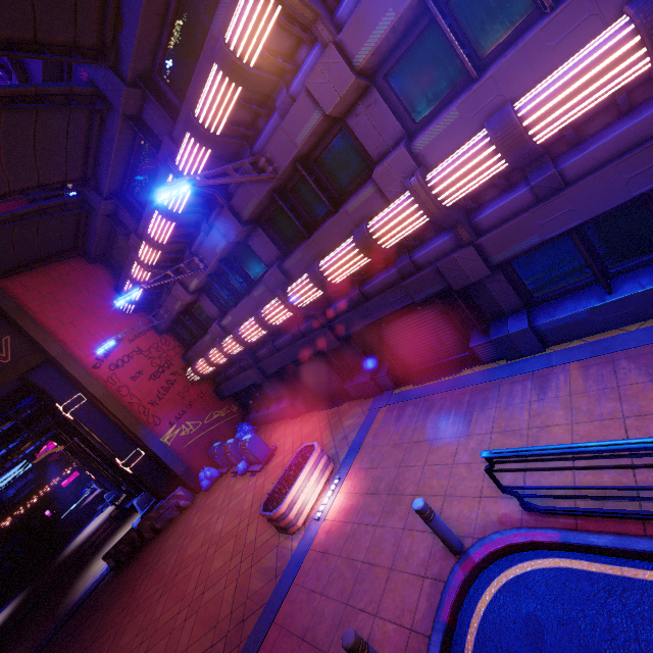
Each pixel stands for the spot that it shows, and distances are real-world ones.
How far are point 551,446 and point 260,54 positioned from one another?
28.0 ft

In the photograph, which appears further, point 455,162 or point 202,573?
point 202,573

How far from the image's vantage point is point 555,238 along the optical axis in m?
6.63

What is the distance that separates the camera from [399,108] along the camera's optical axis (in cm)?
667

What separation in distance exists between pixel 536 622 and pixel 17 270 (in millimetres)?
19910

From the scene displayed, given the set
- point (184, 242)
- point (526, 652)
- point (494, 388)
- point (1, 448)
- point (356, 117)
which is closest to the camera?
point (526, 652)

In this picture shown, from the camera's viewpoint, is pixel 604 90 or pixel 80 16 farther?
pixel 80 16

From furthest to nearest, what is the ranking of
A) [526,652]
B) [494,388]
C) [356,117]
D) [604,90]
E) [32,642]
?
[32,642] > [494,388] > [356,117] > [604,90] > [526,652]

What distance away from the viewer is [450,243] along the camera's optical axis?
7453 millimetres

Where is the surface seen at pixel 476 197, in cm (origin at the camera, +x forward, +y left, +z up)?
(682, -315, 270)

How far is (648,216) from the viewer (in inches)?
233

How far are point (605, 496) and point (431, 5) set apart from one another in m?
7.64

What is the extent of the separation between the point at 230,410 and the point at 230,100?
14588 mm

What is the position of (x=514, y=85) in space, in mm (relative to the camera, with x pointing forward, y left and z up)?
(5258, -3031, 3886)

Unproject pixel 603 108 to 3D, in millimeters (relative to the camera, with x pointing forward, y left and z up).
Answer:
(5180, -4395, 3456)

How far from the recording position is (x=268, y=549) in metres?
8.37

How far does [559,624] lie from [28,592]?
33.6 metres

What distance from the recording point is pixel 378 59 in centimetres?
618

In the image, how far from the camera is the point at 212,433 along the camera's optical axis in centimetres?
1684

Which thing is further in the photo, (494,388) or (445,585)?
(494,388)

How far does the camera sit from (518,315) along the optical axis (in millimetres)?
7633

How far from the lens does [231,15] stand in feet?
22.0

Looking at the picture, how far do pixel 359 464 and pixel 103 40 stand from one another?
12792 mm
